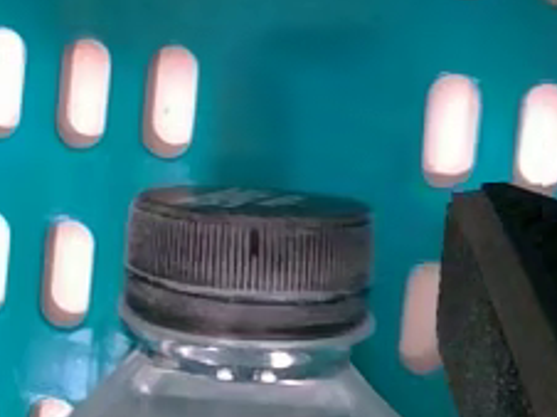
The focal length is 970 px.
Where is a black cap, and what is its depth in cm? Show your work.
Pixel: (245, 265)
Edge pixels: (126, 254), (369, 273)
Span in pixels = sqrt((369 - 126)**2 + (273 - 254)**2) = 244 px
Actual span ~ 3.7 cm
Distance from the camera = focal length * actual span / span in pixels = 970 * 3.7 / 244 = 14.7 cm
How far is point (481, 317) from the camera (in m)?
0.103
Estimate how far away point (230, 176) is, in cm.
19.4
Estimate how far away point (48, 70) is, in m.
0.196
